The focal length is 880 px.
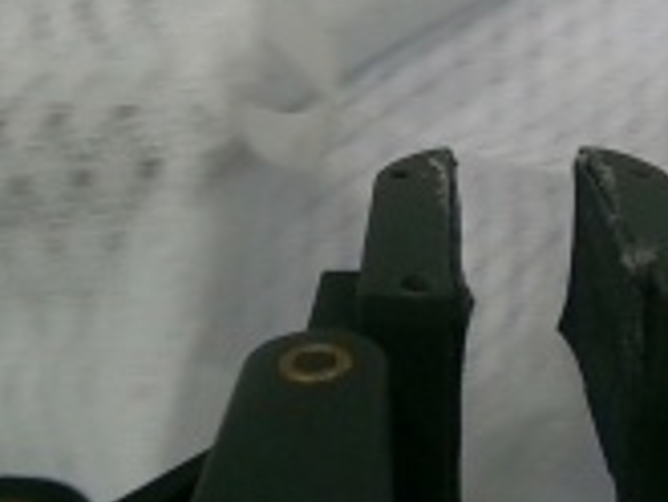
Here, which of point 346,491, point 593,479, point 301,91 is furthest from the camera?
point 301,91

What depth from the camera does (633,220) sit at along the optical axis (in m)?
0.081

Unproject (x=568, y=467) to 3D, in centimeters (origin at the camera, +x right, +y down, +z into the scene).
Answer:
(3.3, 3.0, 12.1)

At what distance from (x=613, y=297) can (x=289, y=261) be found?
0.071 m

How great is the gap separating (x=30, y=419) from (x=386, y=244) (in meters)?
0.077

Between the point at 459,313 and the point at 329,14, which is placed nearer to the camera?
the point at 459,313

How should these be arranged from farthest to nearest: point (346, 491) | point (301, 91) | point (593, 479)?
1. point (301, 91)
2. point (593, 479)
3. point (346, 491)

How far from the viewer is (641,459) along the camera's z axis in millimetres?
73

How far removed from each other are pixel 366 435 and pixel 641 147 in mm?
81

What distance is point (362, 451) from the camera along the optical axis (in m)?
0.062

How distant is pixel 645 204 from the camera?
0.274 ft

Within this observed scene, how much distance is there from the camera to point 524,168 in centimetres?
12.9

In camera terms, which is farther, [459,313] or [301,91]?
[301,91]

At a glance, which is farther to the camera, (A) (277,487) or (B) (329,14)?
(B) (329,14)

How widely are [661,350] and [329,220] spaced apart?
0.257 ft

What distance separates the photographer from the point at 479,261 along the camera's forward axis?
124mm

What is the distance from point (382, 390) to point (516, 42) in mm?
95

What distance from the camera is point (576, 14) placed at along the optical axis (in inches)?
5.68

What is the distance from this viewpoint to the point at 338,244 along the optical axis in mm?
140

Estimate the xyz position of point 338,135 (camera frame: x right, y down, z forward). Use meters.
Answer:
(0.001, -0.020, 0.151)

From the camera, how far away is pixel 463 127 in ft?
0.466

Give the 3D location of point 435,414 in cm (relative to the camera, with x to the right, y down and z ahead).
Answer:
(0.9, 1.4, 7.5)

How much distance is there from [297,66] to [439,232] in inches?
2.87
